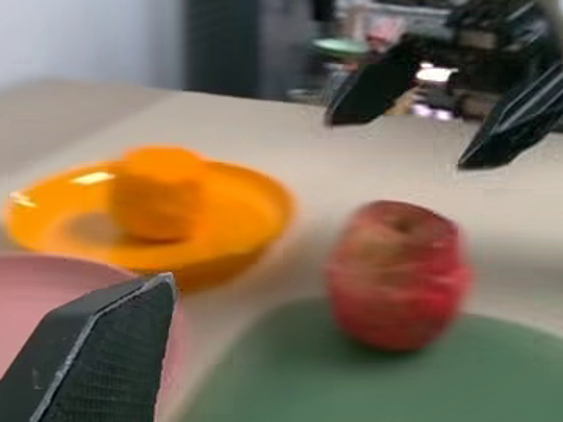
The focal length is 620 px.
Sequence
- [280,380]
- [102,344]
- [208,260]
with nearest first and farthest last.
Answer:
[102,344] → [280,380] → [208,260]

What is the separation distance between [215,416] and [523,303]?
196mm

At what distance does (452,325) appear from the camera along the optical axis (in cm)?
33.5

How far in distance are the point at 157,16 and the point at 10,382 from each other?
1.142 metres

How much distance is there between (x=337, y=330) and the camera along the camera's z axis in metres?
0.335

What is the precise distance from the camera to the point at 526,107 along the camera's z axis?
0.917ft

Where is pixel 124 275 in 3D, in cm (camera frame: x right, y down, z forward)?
(-8.4, 3.5, 33.8)

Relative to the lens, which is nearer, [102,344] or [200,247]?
[102,344]

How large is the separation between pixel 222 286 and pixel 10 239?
16.4cm

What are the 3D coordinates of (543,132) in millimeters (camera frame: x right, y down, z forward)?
(127, -38, 291)

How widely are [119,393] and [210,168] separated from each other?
0.449 metres

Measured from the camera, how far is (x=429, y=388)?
0.946ft

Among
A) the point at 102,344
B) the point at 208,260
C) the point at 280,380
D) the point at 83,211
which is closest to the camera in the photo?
the point at 102,344

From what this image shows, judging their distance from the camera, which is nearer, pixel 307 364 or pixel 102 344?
pixel 102 344

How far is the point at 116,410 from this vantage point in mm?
78

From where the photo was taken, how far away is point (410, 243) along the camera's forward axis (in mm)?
286

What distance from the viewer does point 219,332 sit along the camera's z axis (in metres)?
0.336

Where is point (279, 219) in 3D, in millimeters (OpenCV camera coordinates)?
(-1, 7, 450)

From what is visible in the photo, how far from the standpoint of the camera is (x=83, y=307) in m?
0.080

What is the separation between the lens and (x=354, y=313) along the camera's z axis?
30.0cm

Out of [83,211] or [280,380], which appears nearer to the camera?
[280,380]

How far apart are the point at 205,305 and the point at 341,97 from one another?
0.142 meters

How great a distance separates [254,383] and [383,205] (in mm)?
109
